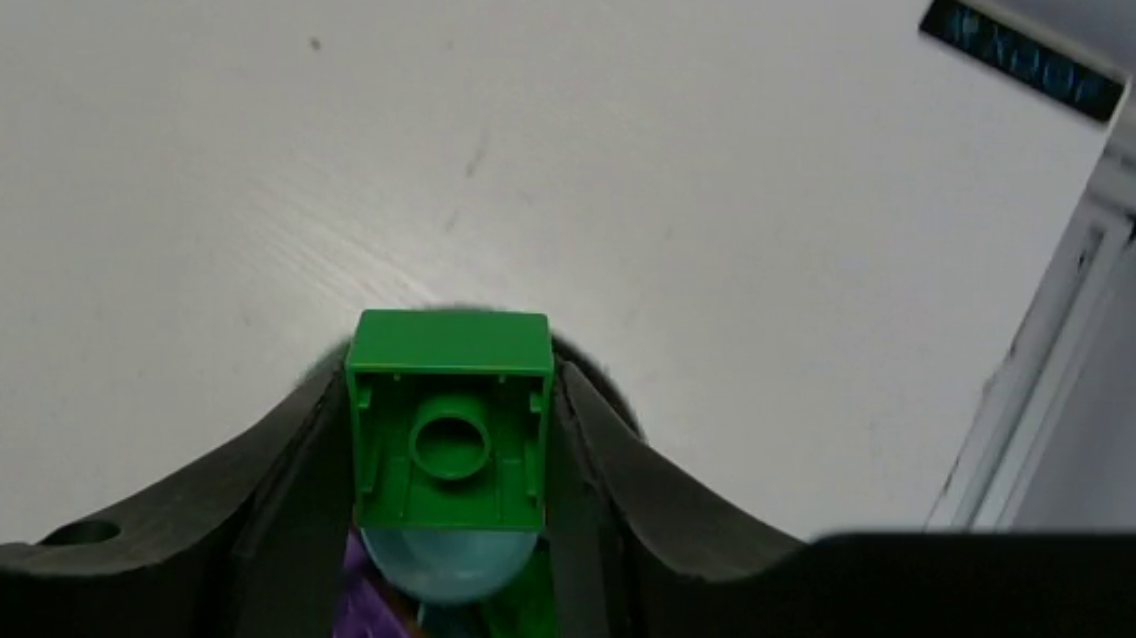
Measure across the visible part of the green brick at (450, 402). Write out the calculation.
Physical size: about 3.6 cm
Endpoints: (450, 312), (450, 526)
Apparent size = 526 - 312 = 214 px
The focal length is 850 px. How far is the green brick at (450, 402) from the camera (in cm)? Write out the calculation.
Distance = focal length * physical size / apparent size = 850 * 3.6 / 214 = 14.3 cm
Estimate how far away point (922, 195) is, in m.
0.436
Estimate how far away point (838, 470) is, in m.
0.400
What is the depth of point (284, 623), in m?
0.092
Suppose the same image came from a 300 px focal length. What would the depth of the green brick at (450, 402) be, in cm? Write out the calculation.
Distance = focal length * physical size / apparent size = 300 * 3.6 / 214 = 5.0 cm
